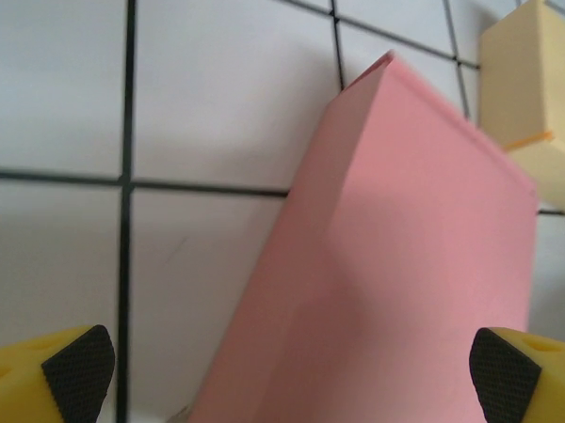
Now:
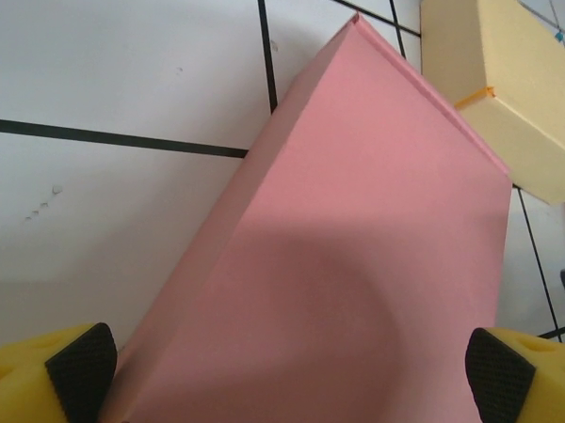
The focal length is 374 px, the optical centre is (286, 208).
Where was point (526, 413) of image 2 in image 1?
on the gripper
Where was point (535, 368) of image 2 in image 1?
on the gripper
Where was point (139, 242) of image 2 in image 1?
[246, 281]
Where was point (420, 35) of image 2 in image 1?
[479, 67]
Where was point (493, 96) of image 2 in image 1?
[551, 140]
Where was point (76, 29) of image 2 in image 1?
[195, 98]
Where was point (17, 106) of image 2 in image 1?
[155, 171]
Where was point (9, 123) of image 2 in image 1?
[151, 186]
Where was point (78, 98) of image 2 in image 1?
[198, 159]
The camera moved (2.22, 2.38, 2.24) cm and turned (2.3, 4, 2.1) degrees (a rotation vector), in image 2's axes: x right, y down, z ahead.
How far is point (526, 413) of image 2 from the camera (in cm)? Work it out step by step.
Same point in image 1: it moves with the camera, so can't triangulate
Depth ≈ 7.2 cm
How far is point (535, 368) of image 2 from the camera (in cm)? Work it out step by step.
Same point in image 1: it moves with the camera, so can't triangulate
Depth ≈ 6.9 cm
